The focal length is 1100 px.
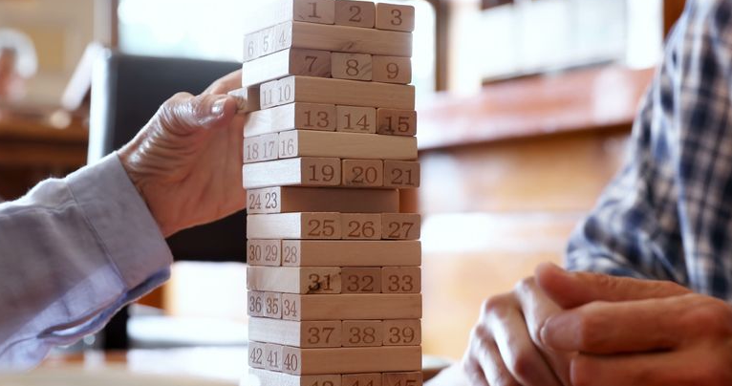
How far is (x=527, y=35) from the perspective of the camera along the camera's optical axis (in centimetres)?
663

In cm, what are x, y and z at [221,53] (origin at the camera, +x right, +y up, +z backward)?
(-94, 91, -716)

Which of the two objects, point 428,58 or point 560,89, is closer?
point 560,89

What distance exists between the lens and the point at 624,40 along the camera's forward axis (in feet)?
19.7

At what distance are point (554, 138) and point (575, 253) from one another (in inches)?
44.8

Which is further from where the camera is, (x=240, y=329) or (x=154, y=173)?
(x=240, y=329)

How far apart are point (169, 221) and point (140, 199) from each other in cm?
4

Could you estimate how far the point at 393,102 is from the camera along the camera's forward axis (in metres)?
0.73

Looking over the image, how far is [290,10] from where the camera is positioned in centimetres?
71

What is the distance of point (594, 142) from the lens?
2.40 meters

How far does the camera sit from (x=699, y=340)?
61 cm

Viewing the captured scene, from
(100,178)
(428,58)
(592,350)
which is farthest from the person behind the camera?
(428,58)

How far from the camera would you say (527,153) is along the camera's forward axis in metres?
2.61

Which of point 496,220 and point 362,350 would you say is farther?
point 496,220

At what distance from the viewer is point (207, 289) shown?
4571 mm

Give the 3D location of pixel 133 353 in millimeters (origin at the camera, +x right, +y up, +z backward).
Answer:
(-286, -197, -1357)

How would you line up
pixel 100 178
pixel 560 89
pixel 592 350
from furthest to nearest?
pixel 560 89 > pixel 100 178 > pixel 592 350

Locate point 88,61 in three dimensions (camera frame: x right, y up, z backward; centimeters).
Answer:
(-88, 42, -351)

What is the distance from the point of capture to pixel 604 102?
228cm

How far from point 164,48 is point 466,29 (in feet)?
6.74

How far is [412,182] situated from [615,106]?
1.60 m

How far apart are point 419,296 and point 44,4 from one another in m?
6.31

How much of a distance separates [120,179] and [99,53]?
125 cm
